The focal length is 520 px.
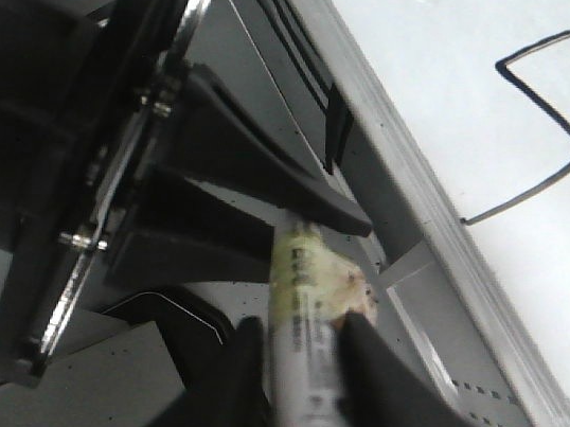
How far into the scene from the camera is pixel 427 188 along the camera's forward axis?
0.811ft

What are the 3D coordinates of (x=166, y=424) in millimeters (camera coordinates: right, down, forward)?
(-17, 30, 76)

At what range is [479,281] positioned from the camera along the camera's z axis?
0.775ft

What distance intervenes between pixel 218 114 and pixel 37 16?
0.046m

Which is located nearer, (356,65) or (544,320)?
(544,320)

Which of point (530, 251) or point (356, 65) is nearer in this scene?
point (530, 251)

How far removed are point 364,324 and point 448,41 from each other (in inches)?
6.71

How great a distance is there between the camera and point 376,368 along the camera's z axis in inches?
3.45

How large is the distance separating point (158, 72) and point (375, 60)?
5.82 inches

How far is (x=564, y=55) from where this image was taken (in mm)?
203

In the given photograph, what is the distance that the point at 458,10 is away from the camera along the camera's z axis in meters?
0.227

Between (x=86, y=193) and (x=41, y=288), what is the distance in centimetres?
3.3

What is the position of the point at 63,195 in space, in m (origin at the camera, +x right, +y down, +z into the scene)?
(-0.057, -0.005, 0.138)

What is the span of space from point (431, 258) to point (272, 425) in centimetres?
18.2

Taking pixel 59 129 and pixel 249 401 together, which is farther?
pixel 59 129

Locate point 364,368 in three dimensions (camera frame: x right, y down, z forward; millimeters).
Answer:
(14, 26, 88)

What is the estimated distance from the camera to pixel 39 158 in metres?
0.129

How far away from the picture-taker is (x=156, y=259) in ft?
0.487

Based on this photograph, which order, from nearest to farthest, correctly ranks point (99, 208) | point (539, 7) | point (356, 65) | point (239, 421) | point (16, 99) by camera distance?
point (239, 421)
point (16, 99)
point (99, 208)
point (539, 7)
point (356, 65)

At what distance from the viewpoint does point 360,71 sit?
0.262 m

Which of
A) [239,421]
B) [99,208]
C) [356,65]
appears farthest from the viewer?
[356,65]

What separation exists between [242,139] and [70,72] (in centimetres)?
4.4

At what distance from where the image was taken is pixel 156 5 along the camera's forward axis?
0.135m
